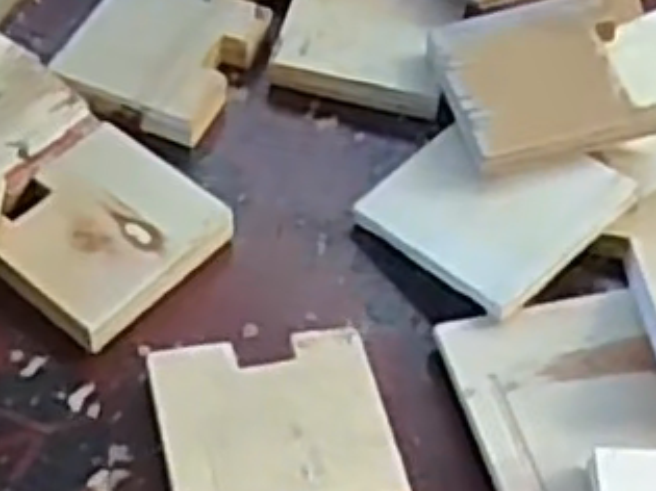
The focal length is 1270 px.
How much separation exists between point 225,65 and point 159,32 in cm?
3.9

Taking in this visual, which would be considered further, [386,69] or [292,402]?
[386,69]

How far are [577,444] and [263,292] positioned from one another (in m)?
0.153

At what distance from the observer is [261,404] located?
20.49 inches

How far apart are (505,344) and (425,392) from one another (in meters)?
0.039

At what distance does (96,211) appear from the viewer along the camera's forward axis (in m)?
0.572

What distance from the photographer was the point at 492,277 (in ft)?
1.842

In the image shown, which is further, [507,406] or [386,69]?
[386,69]

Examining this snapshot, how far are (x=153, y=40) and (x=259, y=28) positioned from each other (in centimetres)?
5.7

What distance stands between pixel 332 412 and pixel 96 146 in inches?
6.94

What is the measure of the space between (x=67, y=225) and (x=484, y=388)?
0.644ft

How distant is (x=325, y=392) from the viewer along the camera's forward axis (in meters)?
0.523

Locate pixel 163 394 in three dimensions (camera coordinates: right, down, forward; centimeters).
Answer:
(-6.8, 6.1, 51.9)

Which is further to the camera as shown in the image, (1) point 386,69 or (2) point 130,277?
(1) point 386,69

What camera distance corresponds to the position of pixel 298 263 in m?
0.589

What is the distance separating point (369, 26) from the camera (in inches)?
25.79

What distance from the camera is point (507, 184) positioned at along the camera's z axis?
588mm

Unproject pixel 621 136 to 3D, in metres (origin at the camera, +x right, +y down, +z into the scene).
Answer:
(0.131, -0.050, 0.587)

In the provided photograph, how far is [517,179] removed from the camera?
58.8cm

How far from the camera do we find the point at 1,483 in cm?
50.9

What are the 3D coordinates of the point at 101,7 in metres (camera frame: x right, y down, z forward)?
(-0.121, -0.128, 0.664)
